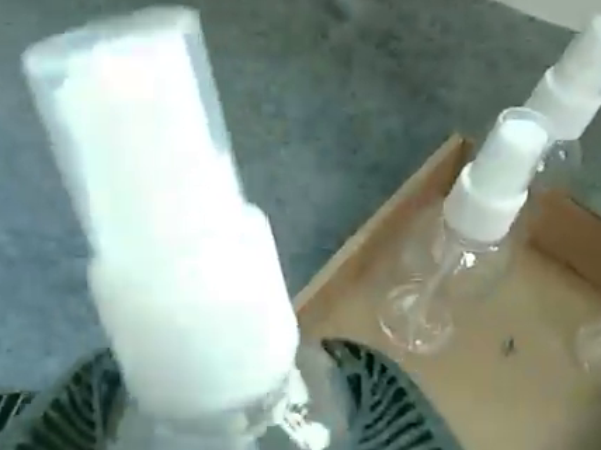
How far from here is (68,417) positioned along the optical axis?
9.2 cm

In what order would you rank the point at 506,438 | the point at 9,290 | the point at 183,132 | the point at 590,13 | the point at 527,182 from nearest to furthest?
the point at 183,132 < the point at 527,182 < the point at 506,438 < the point at 9,290 < the point at 590,13

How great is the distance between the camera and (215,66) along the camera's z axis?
390 millimetres

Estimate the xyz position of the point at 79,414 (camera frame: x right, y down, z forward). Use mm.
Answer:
(-33, 29, 94)

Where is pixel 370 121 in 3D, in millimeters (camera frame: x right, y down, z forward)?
(40, -60, 372)

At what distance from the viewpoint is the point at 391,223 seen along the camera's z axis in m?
0.312

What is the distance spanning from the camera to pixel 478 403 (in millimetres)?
297

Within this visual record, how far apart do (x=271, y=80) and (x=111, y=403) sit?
31.1cm

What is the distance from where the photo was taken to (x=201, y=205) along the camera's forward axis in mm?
78

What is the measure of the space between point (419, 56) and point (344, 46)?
0.046m

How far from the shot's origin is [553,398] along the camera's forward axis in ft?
0.980

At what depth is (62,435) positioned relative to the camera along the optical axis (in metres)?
0.089

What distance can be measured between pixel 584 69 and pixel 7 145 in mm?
301

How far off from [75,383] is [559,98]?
7.50 inches

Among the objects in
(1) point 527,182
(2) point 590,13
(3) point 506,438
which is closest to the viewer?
(1) point 527,182

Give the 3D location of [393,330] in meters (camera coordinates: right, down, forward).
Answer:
(0.045, 0.051, 0.312)

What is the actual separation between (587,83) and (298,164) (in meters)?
0.169

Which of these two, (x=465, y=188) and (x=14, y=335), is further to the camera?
(x=14, y=335)

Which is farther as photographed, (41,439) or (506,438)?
(506,438)

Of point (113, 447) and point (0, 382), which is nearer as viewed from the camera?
point (113, 447)

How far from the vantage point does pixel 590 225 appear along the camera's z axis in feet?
0.999

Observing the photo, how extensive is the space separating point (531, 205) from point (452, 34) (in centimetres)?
16.9

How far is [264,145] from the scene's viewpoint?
364mm
